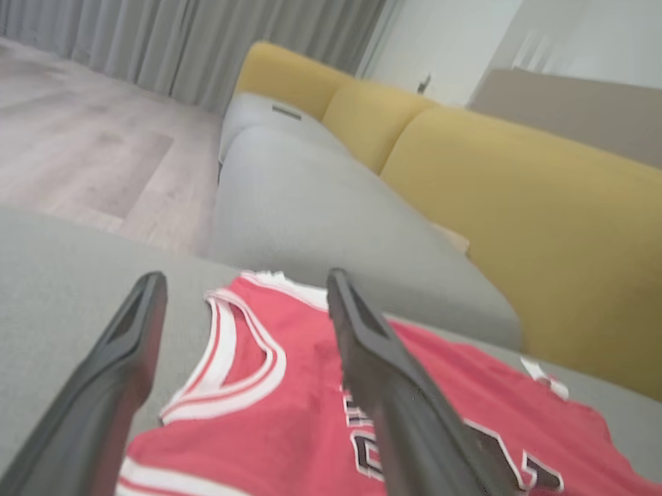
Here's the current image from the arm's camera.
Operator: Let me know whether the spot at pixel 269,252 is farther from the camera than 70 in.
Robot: No
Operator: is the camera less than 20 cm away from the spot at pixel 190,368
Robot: No
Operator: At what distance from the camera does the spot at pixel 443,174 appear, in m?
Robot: About 1.388 m
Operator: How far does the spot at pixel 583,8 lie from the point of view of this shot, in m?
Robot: About 1.912 m
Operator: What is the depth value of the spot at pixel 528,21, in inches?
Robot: About 74.1 in
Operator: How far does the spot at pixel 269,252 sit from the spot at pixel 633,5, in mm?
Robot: About 1812 mm
